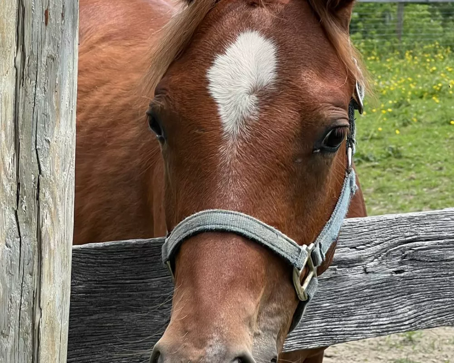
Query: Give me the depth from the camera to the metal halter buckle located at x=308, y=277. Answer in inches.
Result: The depth is 39.9 in.
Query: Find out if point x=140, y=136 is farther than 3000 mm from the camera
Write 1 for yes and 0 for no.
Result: 0
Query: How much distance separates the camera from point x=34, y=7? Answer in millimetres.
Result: About 815 mm from the camera.
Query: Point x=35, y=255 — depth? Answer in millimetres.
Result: The camera is 844 mm from point x=35, y=255.
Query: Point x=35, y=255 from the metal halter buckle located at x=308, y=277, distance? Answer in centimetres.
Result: Straight line: 31.8 cm.
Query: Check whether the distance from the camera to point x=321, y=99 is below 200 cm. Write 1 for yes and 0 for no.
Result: 1
